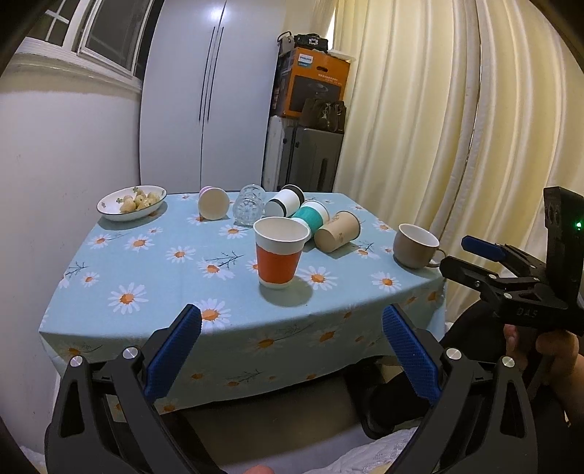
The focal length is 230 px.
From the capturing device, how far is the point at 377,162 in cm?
121.2

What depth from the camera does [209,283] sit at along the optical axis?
32.2 cm

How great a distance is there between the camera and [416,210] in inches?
40.56

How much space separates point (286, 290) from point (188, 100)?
162.1cm

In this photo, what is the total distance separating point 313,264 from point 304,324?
0.427 feet

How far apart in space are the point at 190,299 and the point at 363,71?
153.8 centimetres

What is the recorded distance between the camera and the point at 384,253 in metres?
0.484

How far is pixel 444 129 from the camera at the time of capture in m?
0.743

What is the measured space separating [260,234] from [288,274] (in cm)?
7.4

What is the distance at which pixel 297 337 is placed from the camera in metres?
0.315

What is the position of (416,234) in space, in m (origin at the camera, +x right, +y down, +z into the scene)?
(0.284, -0.022, 0.468)

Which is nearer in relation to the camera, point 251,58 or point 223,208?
point 223,208

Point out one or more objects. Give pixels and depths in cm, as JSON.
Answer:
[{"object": "orange box", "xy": [315, 82], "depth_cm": 125.8}, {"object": "orange-banded paper cup", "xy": [280, 252], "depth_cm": 29.3}]

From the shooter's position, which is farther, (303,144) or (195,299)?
(303,144)

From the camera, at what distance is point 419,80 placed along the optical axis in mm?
813

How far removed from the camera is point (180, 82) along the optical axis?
115.7 centimetres

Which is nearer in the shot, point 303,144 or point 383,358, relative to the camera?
point 383,358

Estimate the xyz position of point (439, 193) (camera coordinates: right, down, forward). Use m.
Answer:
(0.674, -0.234, 0.864)
